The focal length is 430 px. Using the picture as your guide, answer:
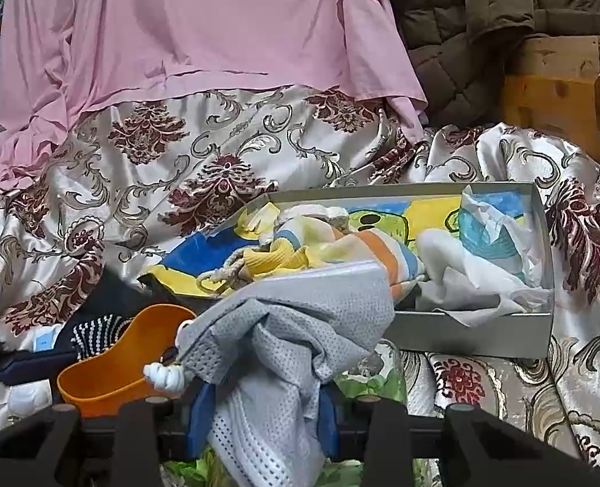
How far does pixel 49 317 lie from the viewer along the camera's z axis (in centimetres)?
34.4

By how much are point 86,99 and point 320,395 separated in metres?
1.093

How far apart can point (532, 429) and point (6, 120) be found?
1321 mm

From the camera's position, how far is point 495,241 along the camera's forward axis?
282mm

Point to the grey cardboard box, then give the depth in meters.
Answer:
[476, 333], 0.245 meters

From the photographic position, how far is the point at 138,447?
0.225ft

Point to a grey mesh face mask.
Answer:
[291, 339]

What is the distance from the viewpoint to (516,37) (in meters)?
0.584

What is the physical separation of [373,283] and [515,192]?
363 mm

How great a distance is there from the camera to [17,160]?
75.9cm

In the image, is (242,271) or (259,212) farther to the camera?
(259,212)

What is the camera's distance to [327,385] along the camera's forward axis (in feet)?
0.387

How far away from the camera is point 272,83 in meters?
0.828

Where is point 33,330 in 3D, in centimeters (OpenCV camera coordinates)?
(-23.9, 7.5, 32.5)

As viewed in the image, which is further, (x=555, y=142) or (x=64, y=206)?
(x=64, y=206)

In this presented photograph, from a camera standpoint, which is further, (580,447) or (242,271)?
(242,271)

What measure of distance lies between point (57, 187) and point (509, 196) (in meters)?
0.630

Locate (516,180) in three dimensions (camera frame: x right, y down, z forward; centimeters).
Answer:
(26.0, -7.9, 46.2)

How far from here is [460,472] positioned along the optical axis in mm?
67
